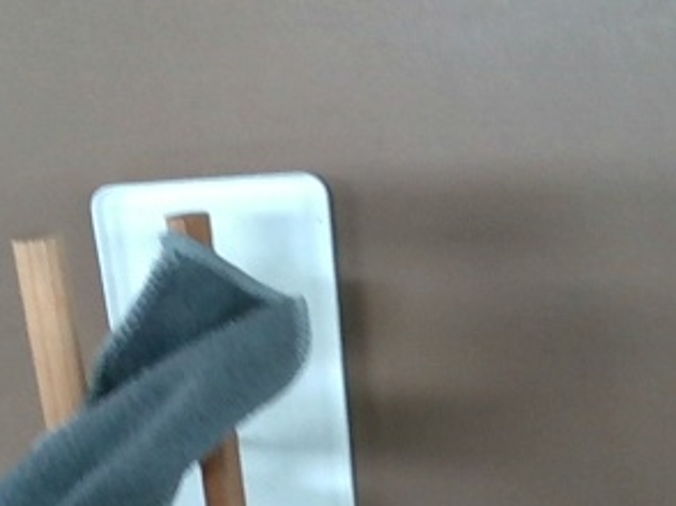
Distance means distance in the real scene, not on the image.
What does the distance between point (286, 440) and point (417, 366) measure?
0.07 m

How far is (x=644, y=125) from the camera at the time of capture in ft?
1.17

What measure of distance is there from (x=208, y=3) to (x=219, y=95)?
0.04m

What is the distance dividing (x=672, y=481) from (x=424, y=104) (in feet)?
0.65

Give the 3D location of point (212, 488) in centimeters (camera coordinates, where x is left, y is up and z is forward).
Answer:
(4.4, -8.2, 30.5)

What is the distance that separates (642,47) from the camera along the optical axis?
0.35 m

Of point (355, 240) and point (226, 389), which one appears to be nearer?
point (226, 389)

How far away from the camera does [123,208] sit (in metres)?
0.40

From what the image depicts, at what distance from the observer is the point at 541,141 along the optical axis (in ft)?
1.20

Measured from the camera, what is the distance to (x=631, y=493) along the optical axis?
15.39 inches

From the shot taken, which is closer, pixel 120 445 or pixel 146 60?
pixel 120 445

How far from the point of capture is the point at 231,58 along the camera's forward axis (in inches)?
14.90

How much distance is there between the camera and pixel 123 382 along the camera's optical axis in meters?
0.29

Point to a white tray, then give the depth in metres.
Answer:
(293, 447), 0.407 metres

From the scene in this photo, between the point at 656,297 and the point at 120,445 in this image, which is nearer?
the point at 120,445

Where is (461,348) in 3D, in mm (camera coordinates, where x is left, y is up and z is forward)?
(-54, -42, 389)

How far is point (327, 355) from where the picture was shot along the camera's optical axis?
1.295 feet

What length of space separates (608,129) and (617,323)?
80mm
